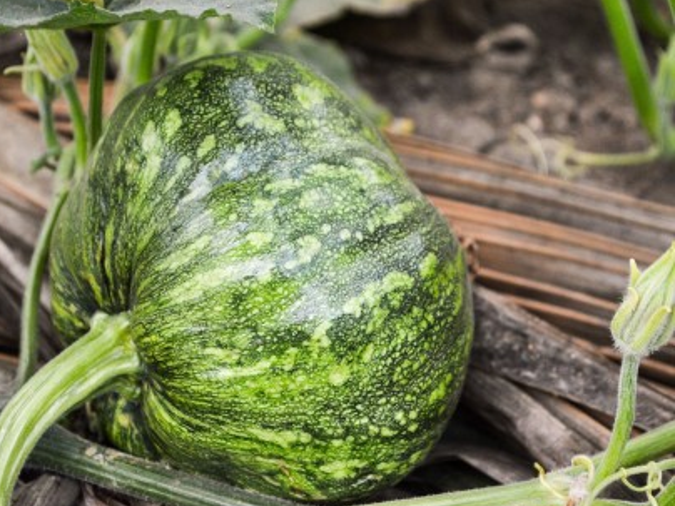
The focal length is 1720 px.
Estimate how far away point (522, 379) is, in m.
0.772
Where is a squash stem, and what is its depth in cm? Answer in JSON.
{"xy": [39, 418], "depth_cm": 67.9}
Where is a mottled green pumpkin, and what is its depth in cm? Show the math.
Position in the image: (266, 281)
Edge pixels: (146, 87), (386, 485)
Size in the image = sqrt((386 - 146)**2 + (485 - 87)**2) = 465 px
True size ~ 18.8 cm
Depth = focal length * true size / size in the image = 1720 * 18.8 / 465 = 69.5 cm
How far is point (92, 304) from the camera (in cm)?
74.7
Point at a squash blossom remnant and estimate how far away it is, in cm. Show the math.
Position in the image: (54, 54)
Edge pixels: (35, 29), (71, 79)
Size in the image = sqrt((71 - 35)**2 + (79 - 29)**2) = 62 px
True size ~ 2.7 cm
Depth = focal length * true size / size in the image = 1720 * 2.7 / 62 = 74.9 cm
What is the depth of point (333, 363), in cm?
67.6
